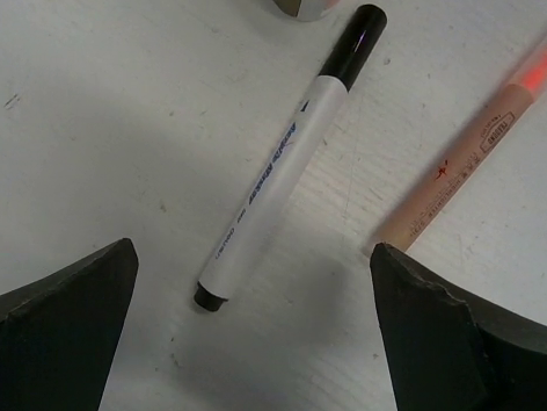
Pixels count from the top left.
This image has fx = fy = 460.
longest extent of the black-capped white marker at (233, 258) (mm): 124
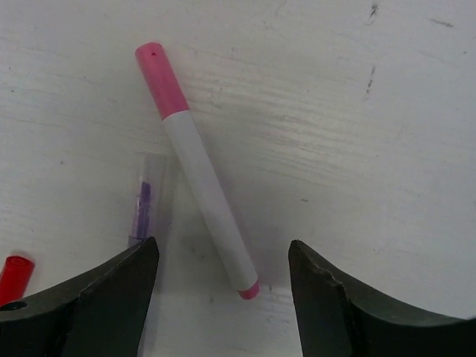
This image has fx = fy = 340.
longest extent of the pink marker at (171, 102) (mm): 124
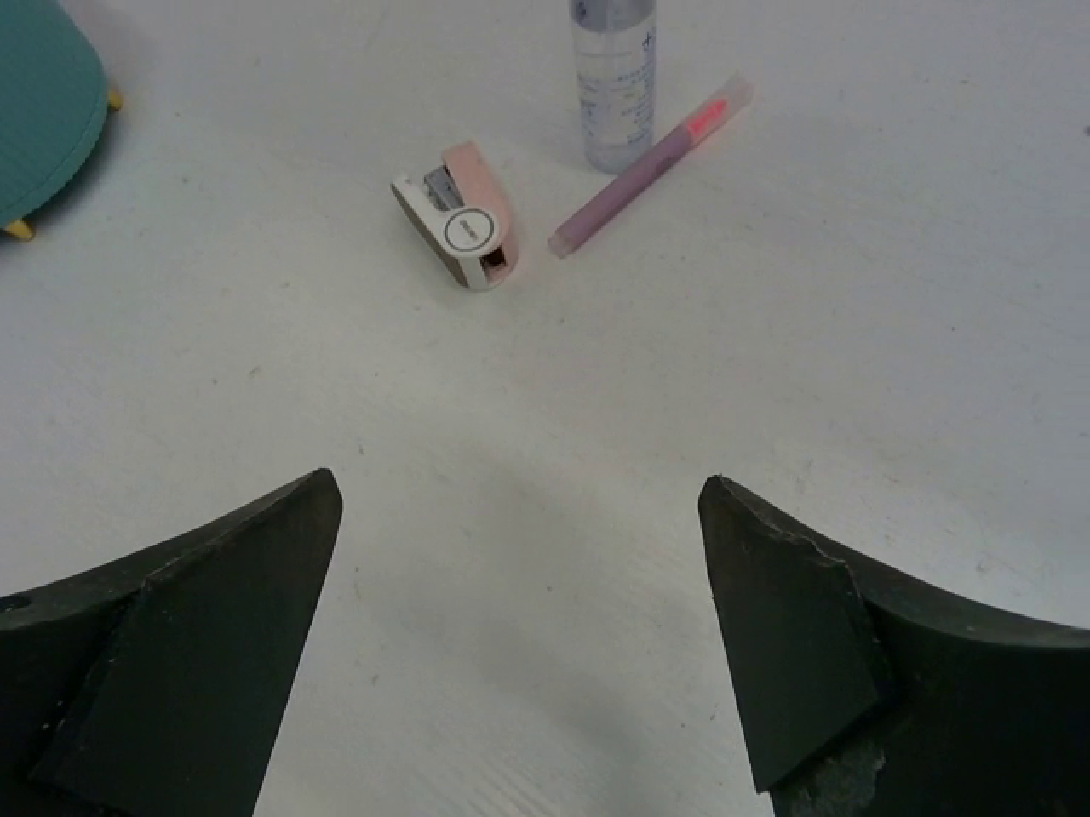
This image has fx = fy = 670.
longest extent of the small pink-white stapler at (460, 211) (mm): 58
